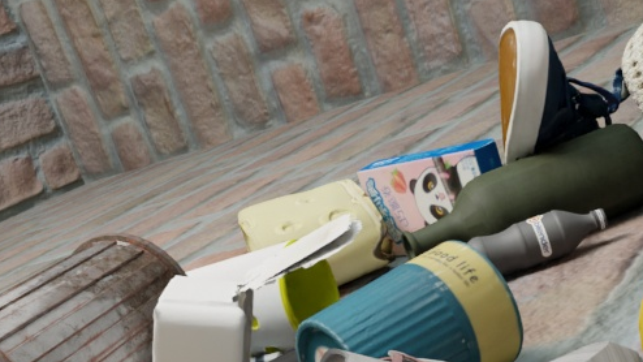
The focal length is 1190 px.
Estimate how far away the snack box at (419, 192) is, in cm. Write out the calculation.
Edges: (378, 209), (493, 138)
Physical size ≈ 12.1 cm
Size in the image = √((493 - 378)² + (209 - 138)²) = 135 px
Depth = focal length · physical size / size in the image = 1190 · 12.1 / 135 = 106.7 cm
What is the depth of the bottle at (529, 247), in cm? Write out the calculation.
Edges: (484, 257), (605, 213)
Physical size ≈ 9.8 cm
Size in the image = √((605 - 484)² + (257 - 213)²) = 129 px
Depth = focal length · physical size / size in the image = 1190 · 9.8 / 129 = 90.4 cm
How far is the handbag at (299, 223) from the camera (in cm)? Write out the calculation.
Edges: (248, 249), (381, 213)
Physical size ≈ 12.4 cm
Size in the image = √((381 - 248)² + (249 - 213)²) = 138 px
Depth = focal length · physical size / size in the image = 1190 · 12.4 / 138 = 106.9 cm
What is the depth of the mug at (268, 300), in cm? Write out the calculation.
Edges: (187, 275), (334, 275)
Physical size ≈ 11.2 cm
Size in the image = 334 - 187 = 147 px
Depth = focal length · physical size / size in the image = 1190 · 11.2 / 147 = 90.7 cm
